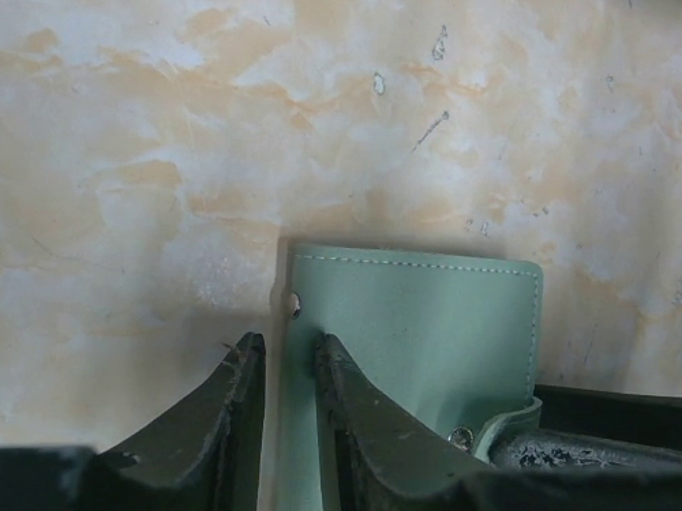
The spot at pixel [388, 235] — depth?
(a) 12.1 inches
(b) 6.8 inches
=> (b) 6.8 inches
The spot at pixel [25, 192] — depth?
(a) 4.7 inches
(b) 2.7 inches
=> (a) 4.7 inches
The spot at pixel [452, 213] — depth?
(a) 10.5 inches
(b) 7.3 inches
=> (b) 7.3 inches
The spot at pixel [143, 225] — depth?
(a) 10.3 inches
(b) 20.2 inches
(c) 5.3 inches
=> (c) 5.3 inches
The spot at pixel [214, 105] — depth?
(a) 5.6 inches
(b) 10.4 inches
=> (a) 5.6 inches
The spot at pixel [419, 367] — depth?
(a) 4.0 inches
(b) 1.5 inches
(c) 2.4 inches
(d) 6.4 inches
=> (d) 6.4 inches
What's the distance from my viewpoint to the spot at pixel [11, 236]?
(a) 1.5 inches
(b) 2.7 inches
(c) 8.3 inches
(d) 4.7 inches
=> (d) 4.7 inches
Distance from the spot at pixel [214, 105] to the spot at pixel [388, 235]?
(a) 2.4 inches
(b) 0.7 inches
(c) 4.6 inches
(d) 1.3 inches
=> (a) 2.4 inches
